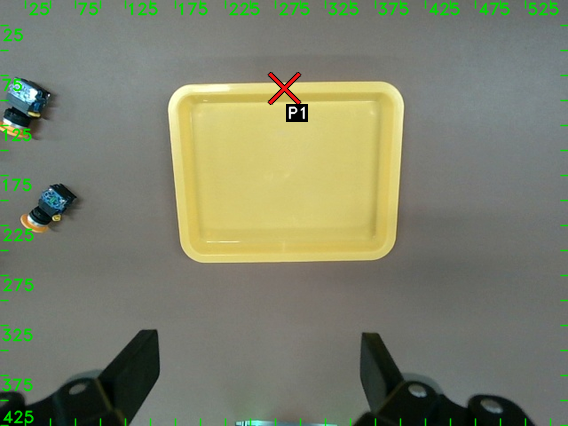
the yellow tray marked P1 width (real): 335 mm.
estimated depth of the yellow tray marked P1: 483 mm.
